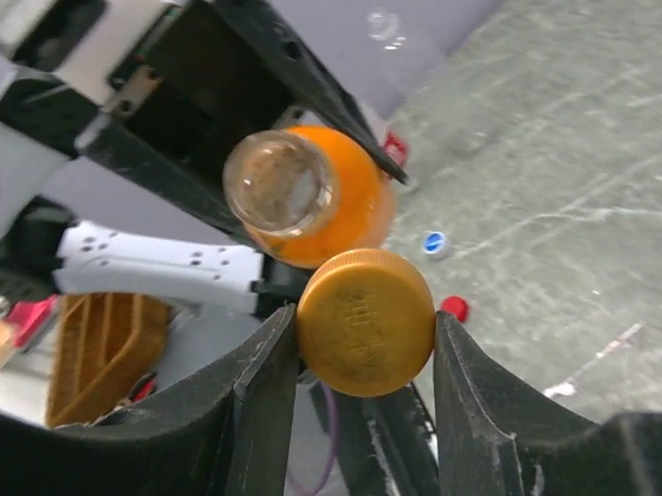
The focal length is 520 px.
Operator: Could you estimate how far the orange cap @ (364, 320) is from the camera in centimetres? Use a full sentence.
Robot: The distance from the camera to the orange cap @ (364, 320) is 13.9 centimetres.
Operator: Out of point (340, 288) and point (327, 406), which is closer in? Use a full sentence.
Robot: Looking at point (340, 288) and point (327, 406), what sits nearer the lens is point (340, 288).
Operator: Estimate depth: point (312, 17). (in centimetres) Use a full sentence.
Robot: The z-distance from the camera to point (312, 17) is 71.6 centimetres.
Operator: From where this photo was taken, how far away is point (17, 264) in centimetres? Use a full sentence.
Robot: Relative to the camera, point (17, 264) sits at a depth of 51.9 centimetres.
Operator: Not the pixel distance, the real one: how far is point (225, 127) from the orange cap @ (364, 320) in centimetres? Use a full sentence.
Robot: A straight line from point (225, 127) to the orange cap @ (364, 320) would be 18.1 centimetres long.
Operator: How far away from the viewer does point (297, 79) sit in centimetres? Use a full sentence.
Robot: From where the picture was taken, point (297, 79) is about 25.2 centimetres away.
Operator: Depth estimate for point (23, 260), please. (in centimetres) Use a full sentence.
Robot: The depth at point (23, 260) is 52.2 centimetres.
